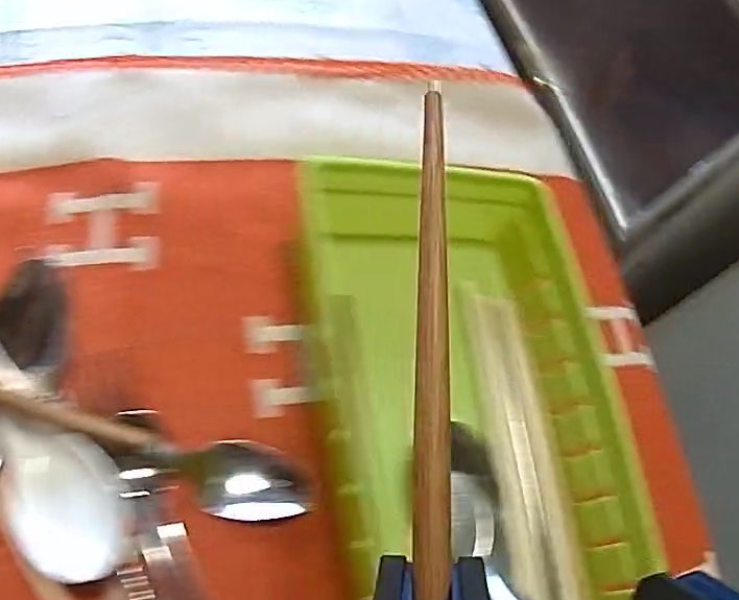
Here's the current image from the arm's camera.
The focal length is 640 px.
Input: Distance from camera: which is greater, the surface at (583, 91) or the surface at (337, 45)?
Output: The surface at (583, 91), I'd say.
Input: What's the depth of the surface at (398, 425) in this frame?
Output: Depth: 10.3 in.
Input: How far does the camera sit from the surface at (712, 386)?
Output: Looks like 24.9 in.
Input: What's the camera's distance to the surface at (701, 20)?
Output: Roughly 23.3 in from the viewpoint.
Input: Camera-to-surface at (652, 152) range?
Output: I'd estimate 26.7 in.
